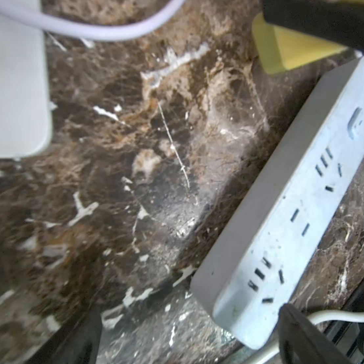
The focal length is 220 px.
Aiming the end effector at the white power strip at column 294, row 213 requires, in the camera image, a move up.
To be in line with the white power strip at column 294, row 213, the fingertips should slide 6 centimetres to the right.
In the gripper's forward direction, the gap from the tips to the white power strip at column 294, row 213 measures 4 centimetres.
